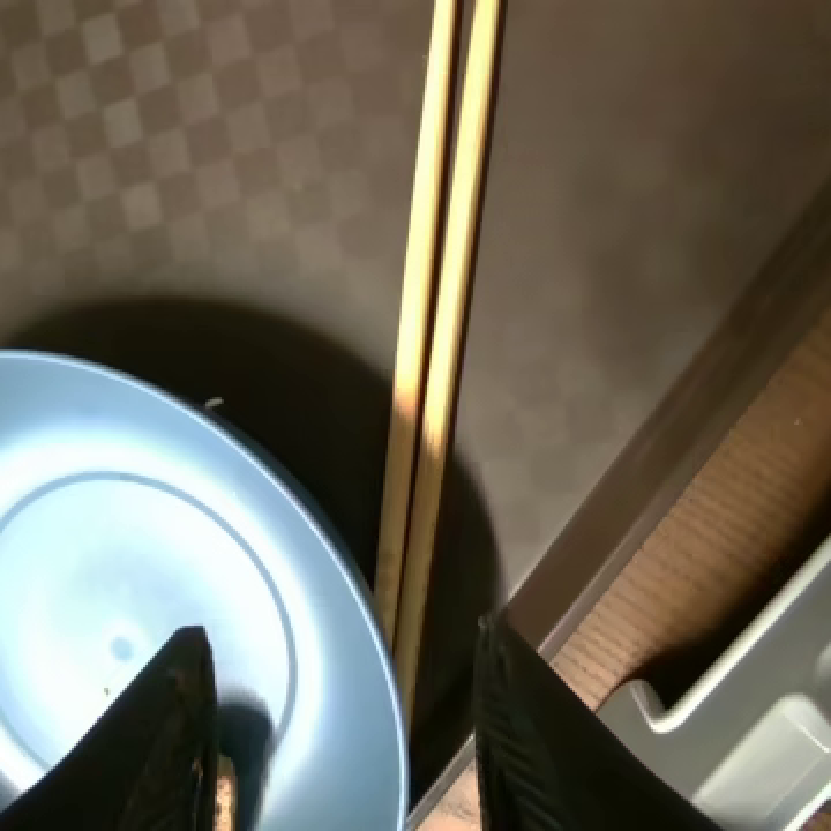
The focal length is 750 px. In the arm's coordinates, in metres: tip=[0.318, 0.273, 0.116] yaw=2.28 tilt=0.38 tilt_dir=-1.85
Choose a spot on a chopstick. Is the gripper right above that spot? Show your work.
Chopstick: at (465, 195)
Going straight down, the gripper lands at: (446, 491)
Error right in the picture ≈ 0.004 m
Error up in the picture ≈ 0.081 m
Picture right, in the arm's axes = (cos(yaw), sin(yaw)) = (cos(2.28), sin(2.28)) = (-0.651, 0.759)
Picture up, in the arm's axes = (-sin(yaw), cos(yaw)) = (-0.759, -0.651)
Move = error right · picture right + error up · picture up = 0.004 · (-0.651, 0.759) + 0.081 · (-0.759, -0.651) = (-0.064, -0.050) m
Goal = tip + move = (0.318, 0.273) + (-0.064, -0.050) = (0.254, 0.223) m
Distance to move = √((-0.064)² + (-0.050)²) = 0.081 m
Lined up (within 0.02 m)? 0.081 ≥ 0.02, so no
